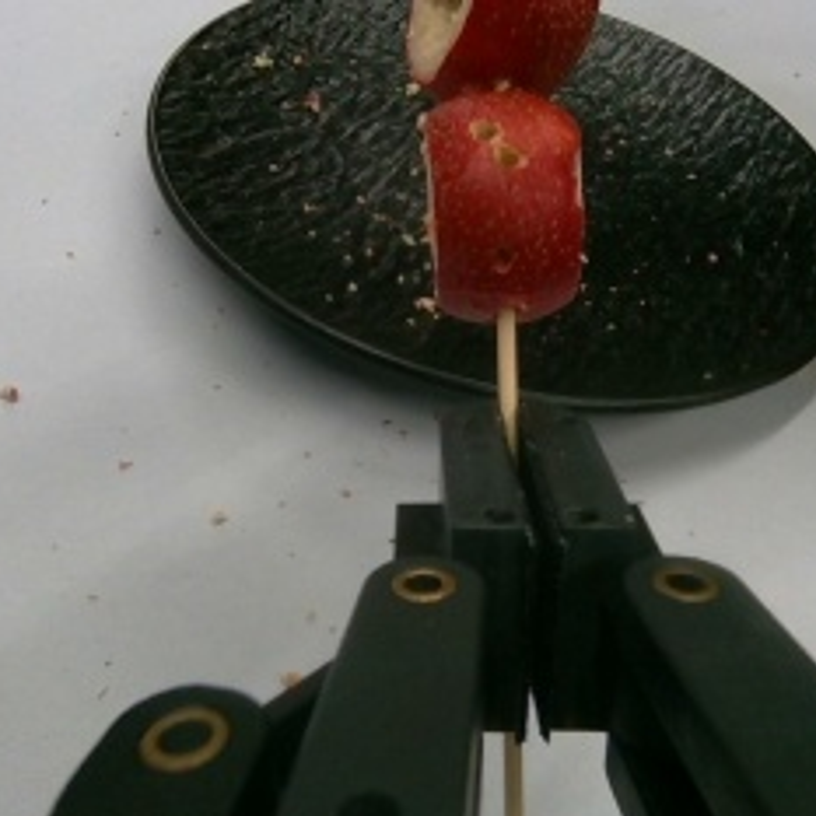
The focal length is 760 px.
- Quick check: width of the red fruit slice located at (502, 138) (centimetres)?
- approximately 1.9 cm
